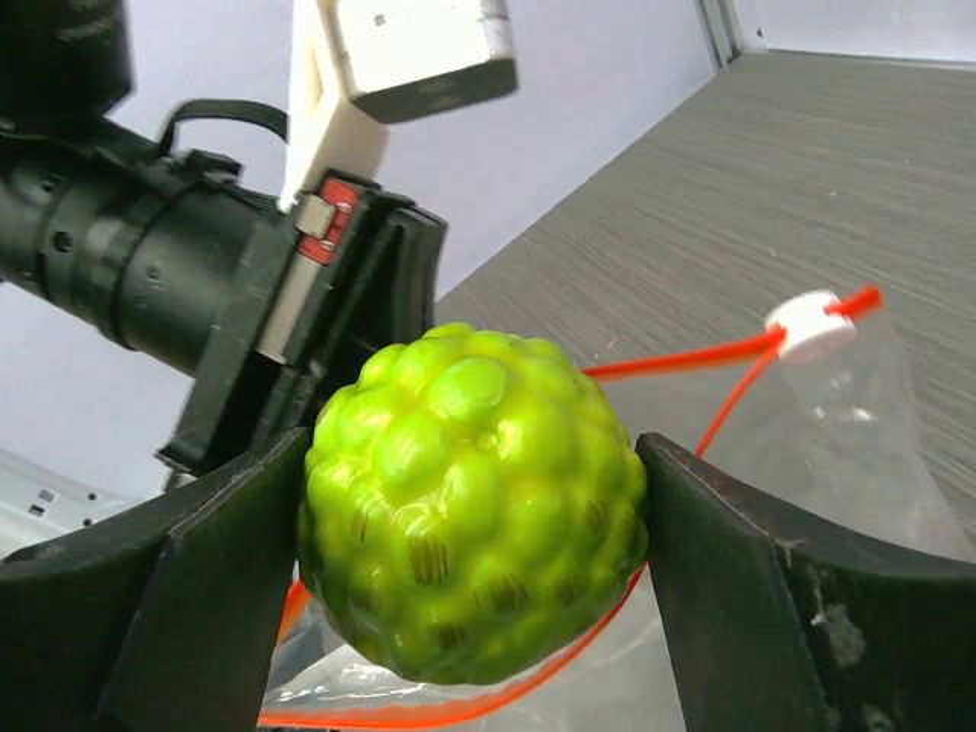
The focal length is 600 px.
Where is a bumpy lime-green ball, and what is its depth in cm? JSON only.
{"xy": [473, 532], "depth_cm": 9.9}
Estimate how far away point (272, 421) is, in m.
0.164
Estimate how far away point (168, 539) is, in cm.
8.2
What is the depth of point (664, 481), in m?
0.123
